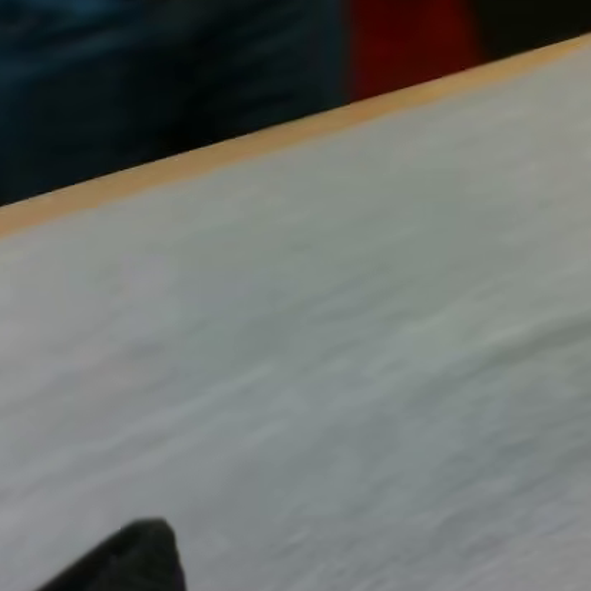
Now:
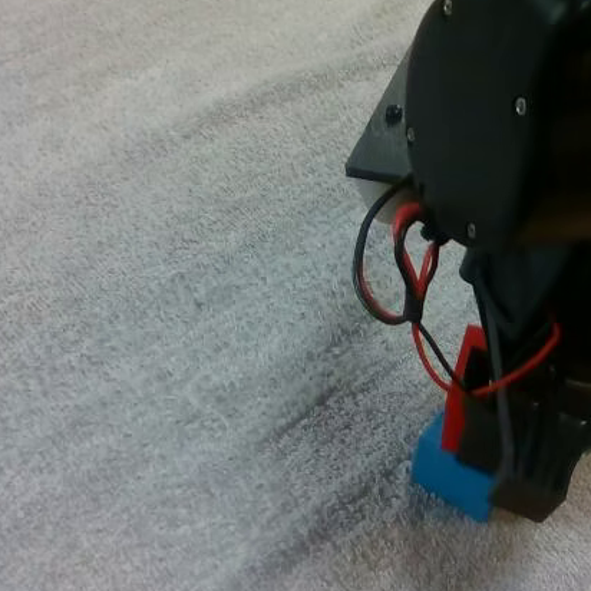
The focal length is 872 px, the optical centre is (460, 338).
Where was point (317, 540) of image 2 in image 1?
out of view
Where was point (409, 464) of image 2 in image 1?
out of view
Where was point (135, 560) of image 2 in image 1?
out of view
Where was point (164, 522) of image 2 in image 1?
out of view
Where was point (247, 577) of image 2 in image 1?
out of view
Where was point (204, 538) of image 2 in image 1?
out of view
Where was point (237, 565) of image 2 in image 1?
out of view
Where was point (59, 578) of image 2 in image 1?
out of view
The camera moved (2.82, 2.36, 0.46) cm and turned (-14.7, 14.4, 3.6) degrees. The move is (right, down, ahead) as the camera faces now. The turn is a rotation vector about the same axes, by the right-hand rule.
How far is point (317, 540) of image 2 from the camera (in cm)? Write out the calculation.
Match in image 1: out of view, so can't triangulate
Estimated depth ≈ 38.3 cm
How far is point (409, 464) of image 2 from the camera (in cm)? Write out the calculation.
Match in image 1: out of view, so can't triangulate
Estimated depth ≈ 41.1 cm
